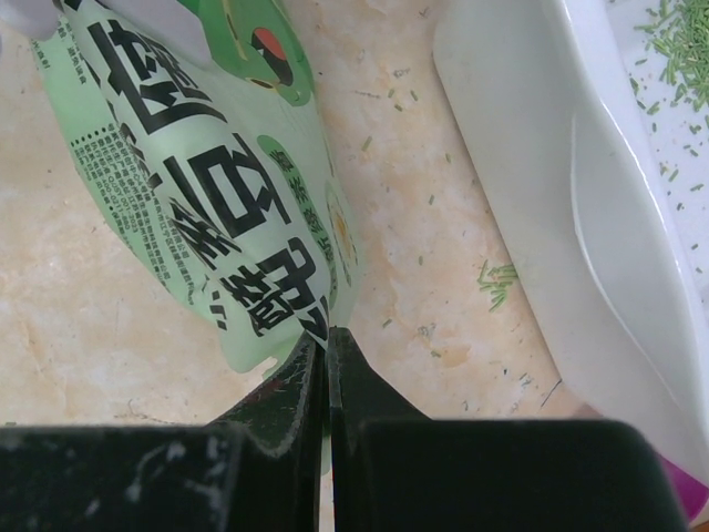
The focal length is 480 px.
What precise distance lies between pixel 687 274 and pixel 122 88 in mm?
176

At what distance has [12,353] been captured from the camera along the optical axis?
9.70 inches

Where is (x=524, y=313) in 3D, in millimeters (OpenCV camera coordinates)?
(110, 31, 314)

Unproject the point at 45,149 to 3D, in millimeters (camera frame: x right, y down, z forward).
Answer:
(-159, -60, 242)

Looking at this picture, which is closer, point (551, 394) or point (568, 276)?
point (568, 276)

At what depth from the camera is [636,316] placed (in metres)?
0.178

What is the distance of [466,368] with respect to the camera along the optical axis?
1.007 ft

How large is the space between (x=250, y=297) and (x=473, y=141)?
184mm

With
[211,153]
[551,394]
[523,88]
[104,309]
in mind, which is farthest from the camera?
[551,394]

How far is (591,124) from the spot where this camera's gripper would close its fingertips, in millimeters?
106

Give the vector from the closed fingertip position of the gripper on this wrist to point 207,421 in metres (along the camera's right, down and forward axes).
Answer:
(-0.077, 0.068, 0.124)

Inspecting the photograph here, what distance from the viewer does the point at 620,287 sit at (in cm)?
17.8

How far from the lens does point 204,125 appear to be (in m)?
0.113

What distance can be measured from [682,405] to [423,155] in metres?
0.180

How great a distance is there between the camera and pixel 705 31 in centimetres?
31.5

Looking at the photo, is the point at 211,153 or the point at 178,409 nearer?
the point at 211,153

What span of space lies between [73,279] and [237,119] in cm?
17.5

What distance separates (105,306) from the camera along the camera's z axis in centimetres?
25.5

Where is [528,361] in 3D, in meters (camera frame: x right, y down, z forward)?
(0.115, 0.063, 0.317)

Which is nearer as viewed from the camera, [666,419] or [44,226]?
[666,419]

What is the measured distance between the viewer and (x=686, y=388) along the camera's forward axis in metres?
0.170

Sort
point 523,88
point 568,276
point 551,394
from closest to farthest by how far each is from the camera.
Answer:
1. point 523,88
2. point 568,276
3. point 551,394

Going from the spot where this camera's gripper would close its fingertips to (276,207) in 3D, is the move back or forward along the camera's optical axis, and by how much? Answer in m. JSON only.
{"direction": "back", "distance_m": 0.027}

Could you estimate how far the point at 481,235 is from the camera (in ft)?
0.987

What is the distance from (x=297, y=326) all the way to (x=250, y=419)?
56 millimetres

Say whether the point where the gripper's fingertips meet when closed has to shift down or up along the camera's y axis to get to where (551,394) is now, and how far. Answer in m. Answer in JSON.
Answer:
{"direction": "down", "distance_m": 0.064}

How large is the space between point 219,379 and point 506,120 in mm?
204
